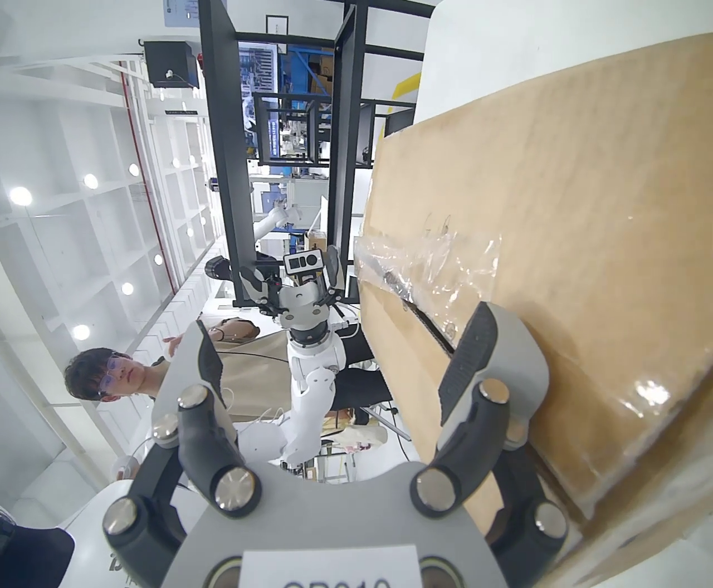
Quick one: depth of point <254, 391> in m? Number only.
1.051
Which of point <268, 294> and point <74, 231> is at the greater distance from the camera?
point <74, 231>
Range to point <462, 444> in m? Number only.
0.066
Compute the depth of point <422, 348> in camera coordinates. Measure in m. Number only.
0.174
Is it the case that point <95, 138> lies farther from the camera than point <613, 73>? True or false?
True.
Could you work out the distance between point <254, 391> and point <74, 231> in m? Number only.
4.419
Tell me how far it is between point <462, 444> and point <422, 348>. Measure in m. Number only.
0.110
Next, the distance between point <95, 138> and point <613, 73>. Measure in m. Number only.
5.670
